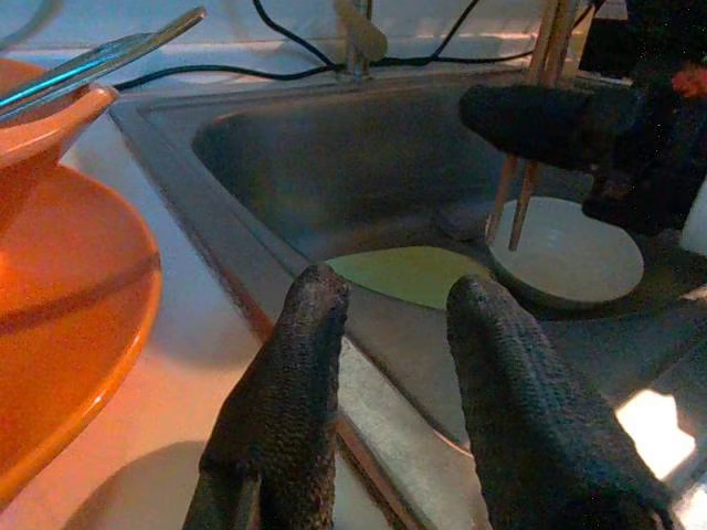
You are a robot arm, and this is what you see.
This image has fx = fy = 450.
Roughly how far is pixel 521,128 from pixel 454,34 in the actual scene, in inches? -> 19.1 inches
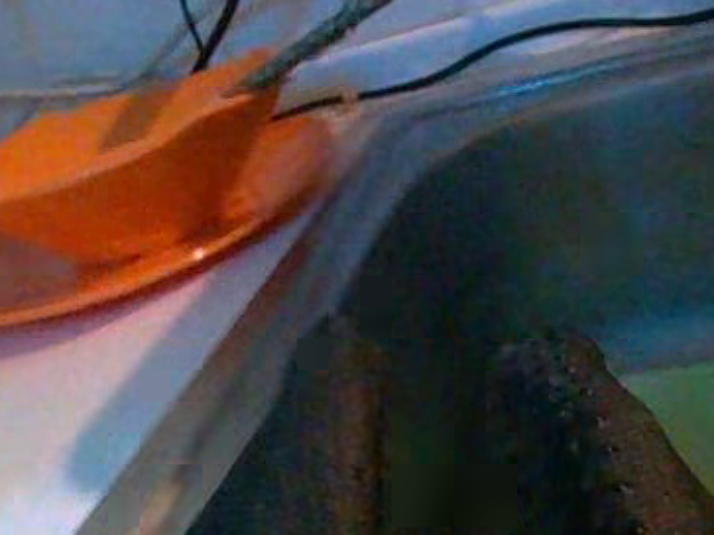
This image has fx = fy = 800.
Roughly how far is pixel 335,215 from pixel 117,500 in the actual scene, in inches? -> 7.1 inches
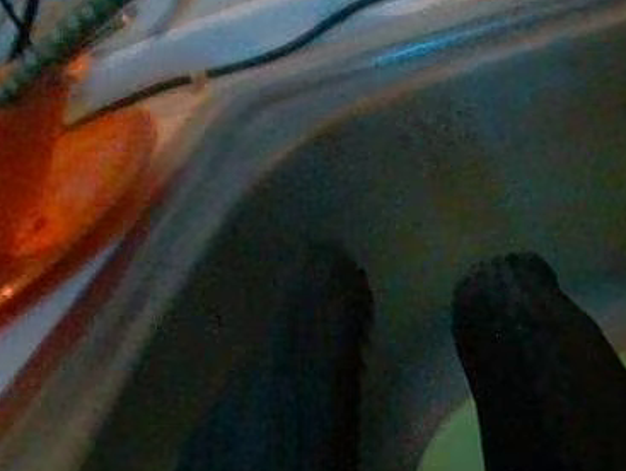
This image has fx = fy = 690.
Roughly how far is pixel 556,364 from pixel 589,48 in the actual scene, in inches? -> 9.7 inches
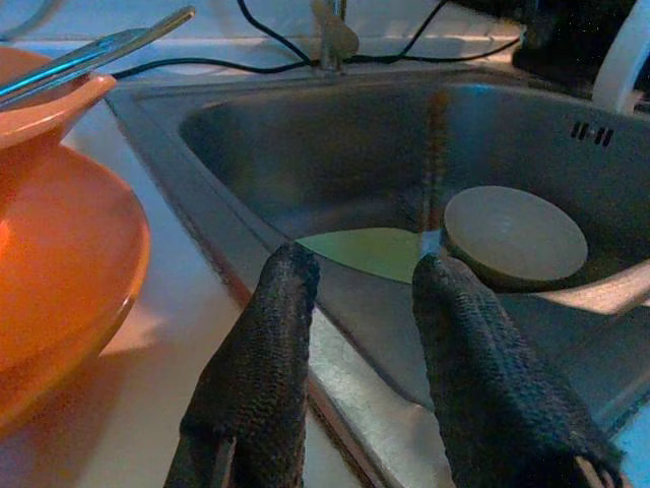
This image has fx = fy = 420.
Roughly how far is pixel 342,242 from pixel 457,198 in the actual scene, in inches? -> 6.2 inches
